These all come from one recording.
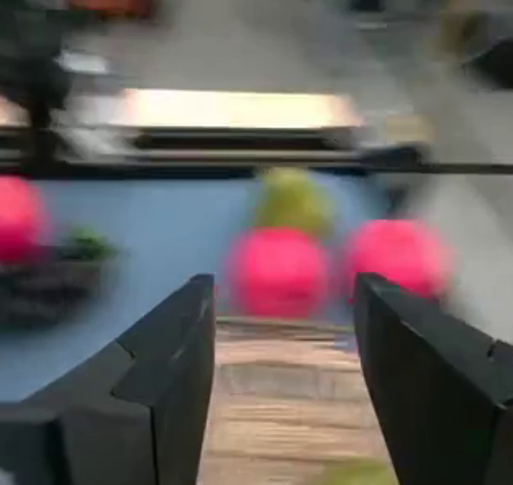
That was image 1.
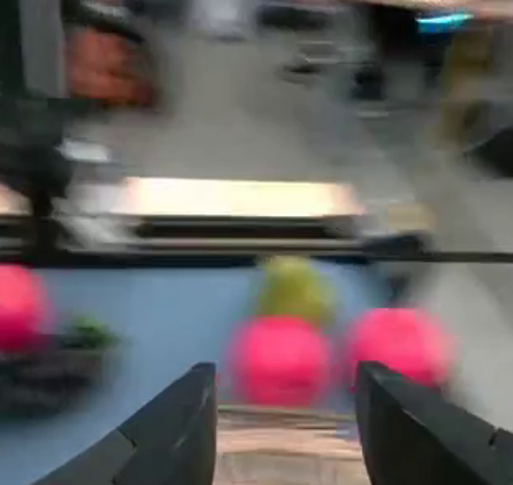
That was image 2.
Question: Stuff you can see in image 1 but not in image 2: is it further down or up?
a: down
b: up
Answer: a

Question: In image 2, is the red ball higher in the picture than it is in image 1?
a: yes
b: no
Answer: b

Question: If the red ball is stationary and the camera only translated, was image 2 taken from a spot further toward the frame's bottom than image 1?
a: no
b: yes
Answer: a

